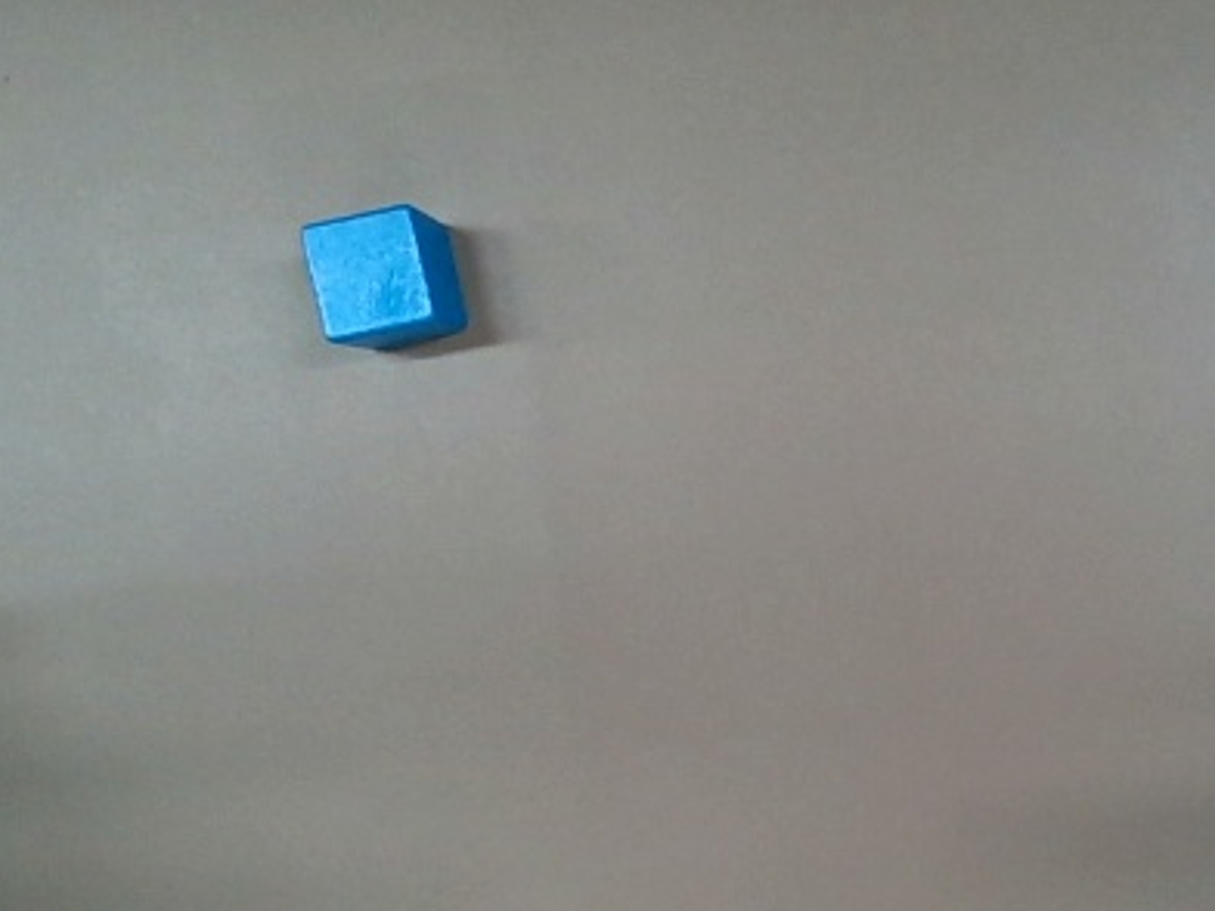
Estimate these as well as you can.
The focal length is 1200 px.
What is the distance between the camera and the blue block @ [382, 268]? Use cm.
50.0 cm.
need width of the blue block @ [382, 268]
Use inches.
2.4 in.
